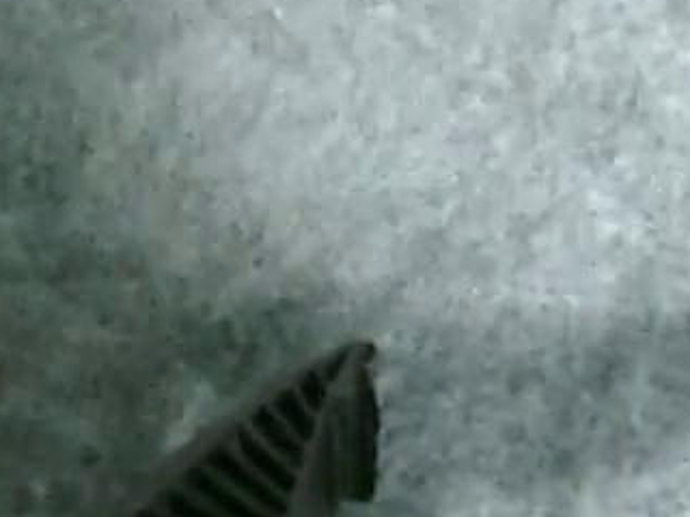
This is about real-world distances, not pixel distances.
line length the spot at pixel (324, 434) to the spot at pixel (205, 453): 0.6 inches
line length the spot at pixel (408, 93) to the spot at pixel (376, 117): 0.2 inches
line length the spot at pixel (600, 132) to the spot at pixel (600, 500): 2.0 inches
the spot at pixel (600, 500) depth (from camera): 5.3 inches
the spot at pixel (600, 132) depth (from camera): 5.4 inches
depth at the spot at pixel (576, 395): 5.3 inches
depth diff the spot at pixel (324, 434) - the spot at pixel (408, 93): -1.3 inches
